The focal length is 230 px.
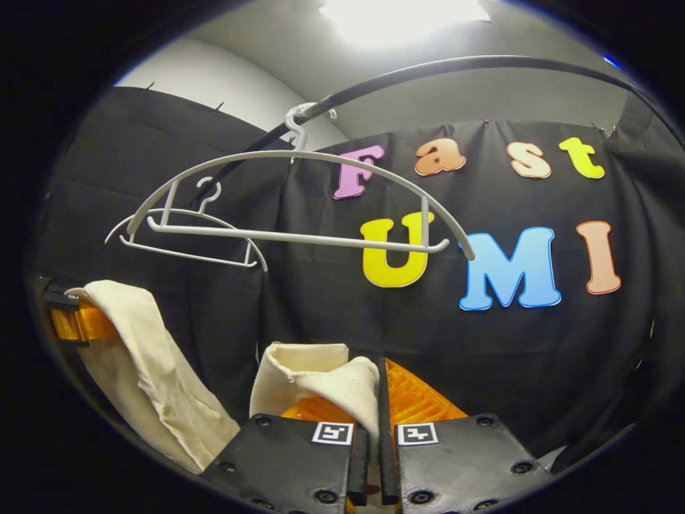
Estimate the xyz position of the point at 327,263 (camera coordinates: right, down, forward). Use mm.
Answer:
(-62, 31, 911)

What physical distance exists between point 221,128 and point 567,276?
1.652 m

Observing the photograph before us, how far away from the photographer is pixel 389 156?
980 mm

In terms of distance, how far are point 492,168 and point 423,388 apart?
95.0 centimetres

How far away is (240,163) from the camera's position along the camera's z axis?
1.109ft

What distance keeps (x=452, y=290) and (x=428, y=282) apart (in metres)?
0.087

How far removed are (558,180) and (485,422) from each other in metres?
0.991

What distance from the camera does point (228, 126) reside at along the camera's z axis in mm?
924

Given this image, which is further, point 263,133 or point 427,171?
point 263,133

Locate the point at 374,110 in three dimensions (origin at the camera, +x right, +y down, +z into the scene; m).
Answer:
(0.297, -1.923, 2.113)

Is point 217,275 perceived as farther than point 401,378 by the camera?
Yes

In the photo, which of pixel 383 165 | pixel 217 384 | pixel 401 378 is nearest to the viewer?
pixel 401 378

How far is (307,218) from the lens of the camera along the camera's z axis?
3.626 feet

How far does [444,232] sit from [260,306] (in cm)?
87.5

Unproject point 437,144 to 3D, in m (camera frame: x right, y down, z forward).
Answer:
(0.416, -0.595, 0.868)

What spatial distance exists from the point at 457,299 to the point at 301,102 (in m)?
2.745

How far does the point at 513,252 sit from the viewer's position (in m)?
0.594

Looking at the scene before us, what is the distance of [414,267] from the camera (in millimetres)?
752

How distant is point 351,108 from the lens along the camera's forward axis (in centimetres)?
213.6

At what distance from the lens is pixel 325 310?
0.846 meters

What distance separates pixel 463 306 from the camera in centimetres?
63.8

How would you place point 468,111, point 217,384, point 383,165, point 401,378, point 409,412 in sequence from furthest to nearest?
1. point 468,111
2. point 383,165
3. point 217,384
4. point 401,378
5. point 409,412

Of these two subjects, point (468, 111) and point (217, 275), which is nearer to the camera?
point (217, 275)
